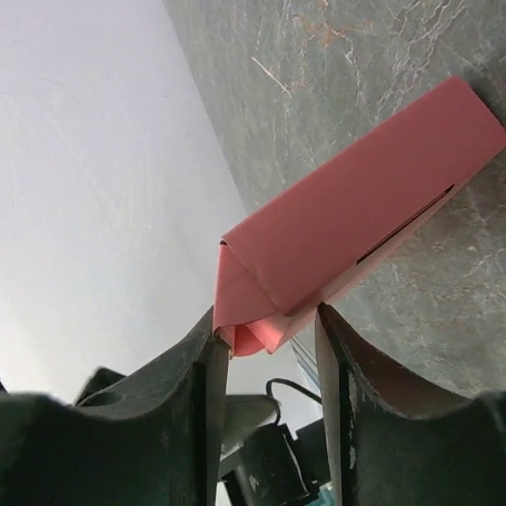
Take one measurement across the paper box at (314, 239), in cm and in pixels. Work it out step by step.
Actual size: about 9.6 cm
Edges: (214, 323), (481, 100)
Size in pixels = sqrt((481 - 214)^2 + (323 - 100)^2) = 348 px
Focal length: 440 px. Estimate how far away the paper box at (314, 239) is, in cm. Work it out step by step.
Depth = focal length * actual size / size in pixels = 440 * 9.6 / 348 = 12.1 cm
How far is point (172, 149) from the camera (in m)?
0.69
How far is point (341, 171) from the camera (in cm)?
12.0
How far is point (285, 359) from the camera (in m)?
0.79
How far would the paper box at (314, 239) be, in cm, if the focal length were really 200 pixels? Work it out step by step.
Depth = focal length * actual size / size in pixels = 200 * 9.6 / 348 = 5.5 cm
